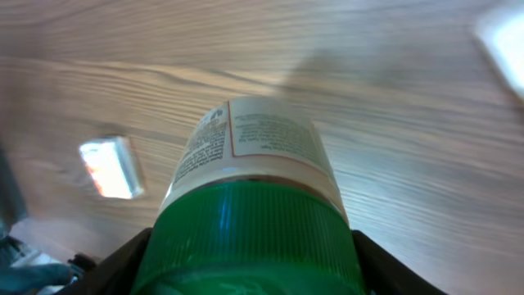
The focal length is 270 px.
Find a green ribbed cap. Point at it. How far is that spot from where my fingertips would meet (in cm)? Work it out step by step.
Where the fingertips would meet: at (259, 244), depth ≈ 9.5 cm
Green ribbed cap: at (250, 238), depth ≈ 6.1 cm
Forward = object depth − fingertip depth = 6.1 − 9.5 = -3.4 cm
Right of the fingertips ≈ -0.2 cm
Down from the fingertips ≈ -1.4 cm
Distance = √(forward² + right² + down²) = √((-3.4)² + (-0.2)² + (-1.4)²) = 3.7 cm
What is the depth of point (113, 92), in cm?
30.0
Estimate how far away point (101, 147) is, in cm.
30.2
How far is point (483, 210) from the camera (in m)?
0.185
